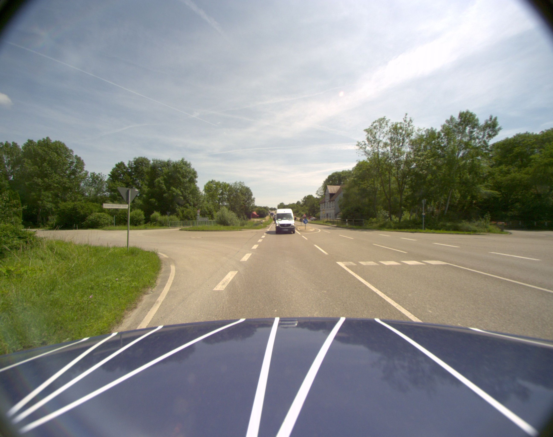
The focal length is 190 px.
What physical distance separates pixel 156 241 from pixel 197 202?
29.5 m

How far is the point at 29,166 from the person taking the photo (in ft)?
147

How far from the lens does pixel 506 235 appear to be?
19243 mm

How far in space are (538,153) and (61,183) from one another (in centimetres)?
12172

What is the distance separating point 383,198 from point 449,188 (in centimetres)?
1531

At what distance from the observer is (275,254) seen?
9249 mm

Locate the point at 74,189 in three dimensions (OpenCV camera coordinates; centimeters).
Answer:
(-5307, -820, 5086)

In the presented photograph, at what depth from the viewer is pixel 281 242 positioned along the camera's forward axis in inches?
534

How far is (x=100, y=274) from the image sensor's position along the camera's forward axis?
5.44m

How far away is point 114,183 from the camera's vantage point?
47436mm

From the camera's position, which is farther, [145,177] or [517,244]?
[145,177]

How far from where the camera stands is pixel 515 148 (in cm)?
5616

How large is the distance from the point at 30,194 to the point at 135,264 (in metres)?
65.2

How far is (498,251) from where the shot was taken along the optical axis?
9.28 m

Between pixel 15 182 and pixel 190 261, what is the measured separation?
75301mm

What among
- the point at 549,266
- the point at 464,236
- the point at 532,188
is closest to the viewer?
the point at 549,266

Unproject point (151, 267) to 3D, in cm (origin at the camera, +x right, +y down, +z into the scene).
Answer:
(-409, 150, 629)

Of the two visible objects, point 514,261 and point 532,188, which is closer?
point 514,261

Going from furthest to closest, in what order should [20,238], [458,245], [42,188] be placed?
[42,188] > [458,245] > [20,238]

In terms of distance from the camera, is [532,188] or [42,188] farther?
[42,188]

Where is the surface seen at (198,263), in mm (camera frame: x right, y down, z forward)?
(-3082, 1660, 7592)

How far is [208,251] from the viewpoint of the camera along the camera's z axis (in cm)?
1041

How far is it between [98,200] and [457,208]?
75716 mm
